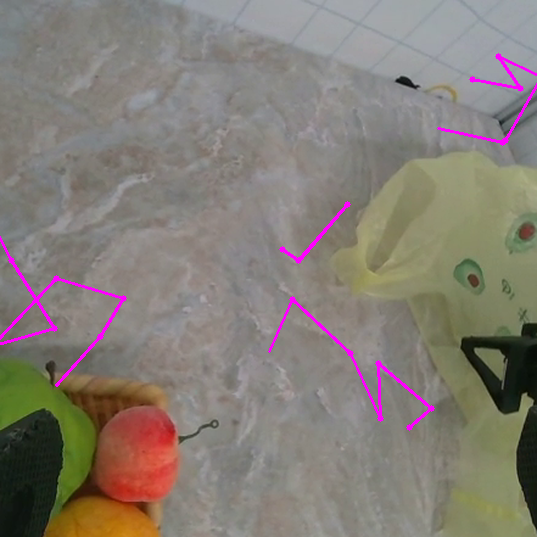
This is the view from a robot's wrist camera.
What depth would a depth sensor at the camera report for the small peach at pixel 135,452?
21.3 centimeters.
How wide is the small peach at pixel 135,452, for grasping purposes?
3.7 centimeters.
